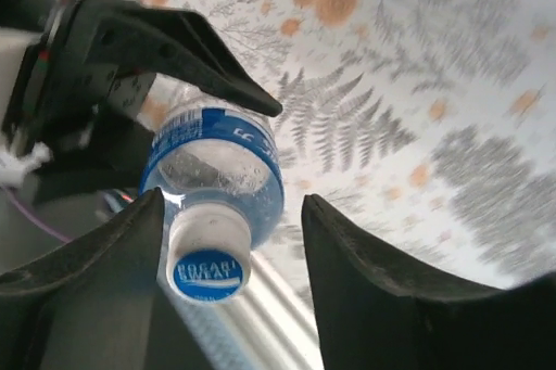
Measure the sideways offset of the white bottle cap seen at (207,266) from the jaws. Answer: left by 0.009 m
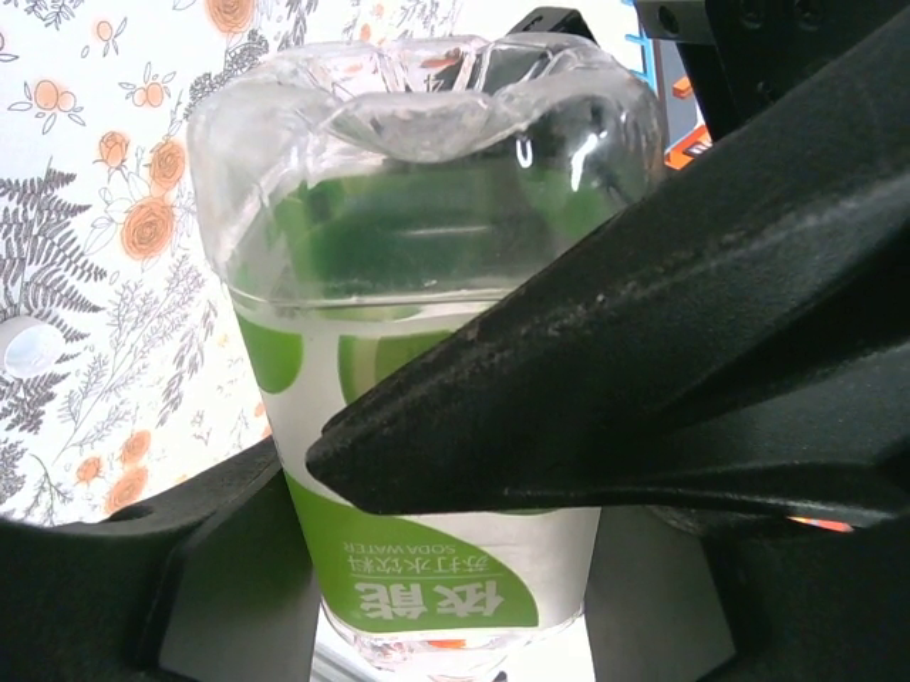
Measure the sideways offset of the white cap from the jaws. Answer: left by 0.231 m
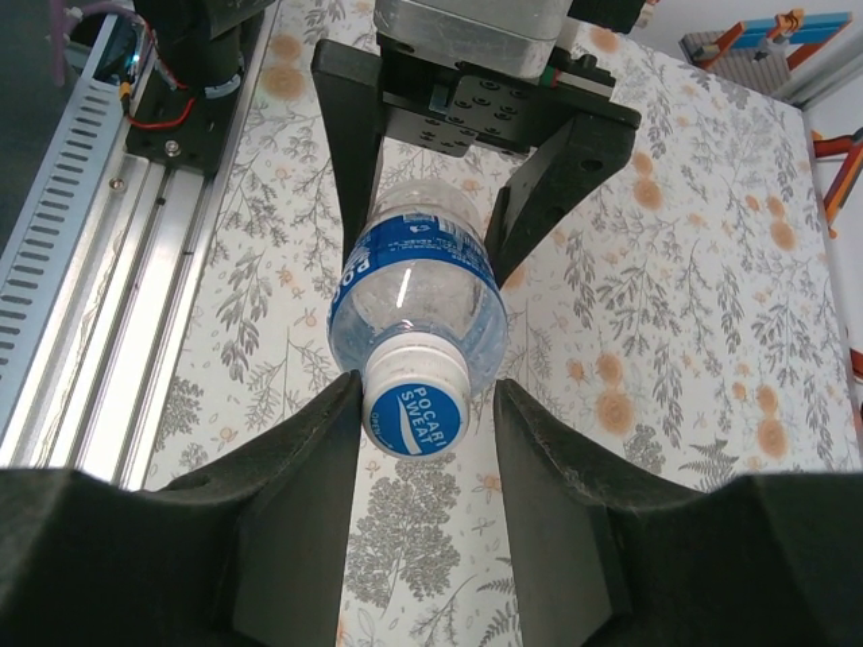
Measure the sideways offset of the white cap from the jaws. Answer: left by 0.003 m
